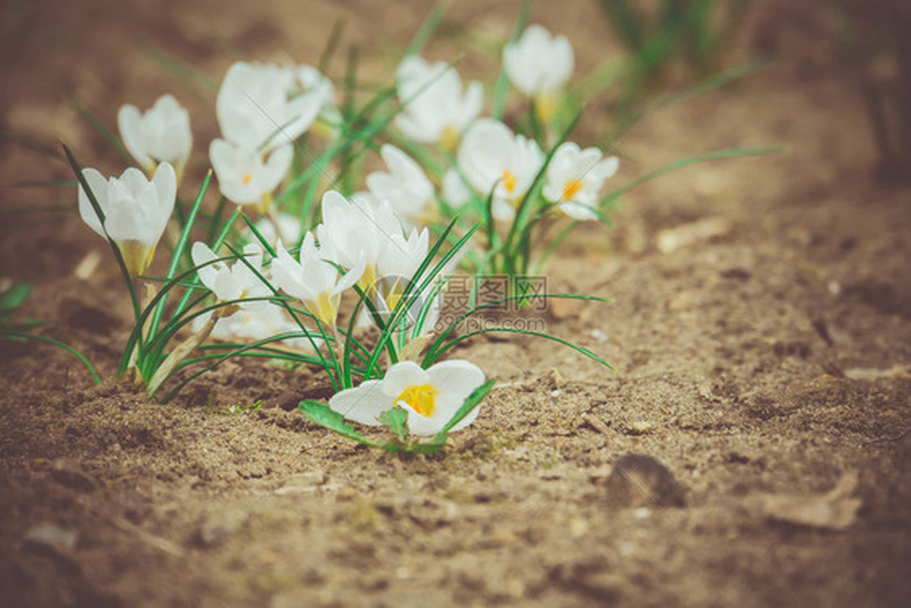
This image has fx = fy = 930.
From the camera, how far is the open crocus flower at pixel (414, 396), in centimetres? approx. 34.3 centimetres
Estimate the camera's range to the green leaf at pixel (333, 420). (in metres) approx. 0.342 metres
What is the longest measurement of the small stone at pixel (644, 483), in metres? approx. 0.027 metres
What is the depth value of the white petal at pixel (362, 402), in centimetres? approx. 34.2 centimetres
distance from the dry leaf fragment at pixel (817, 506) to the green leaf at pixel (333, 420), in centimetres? approx. 17.0 centimetres
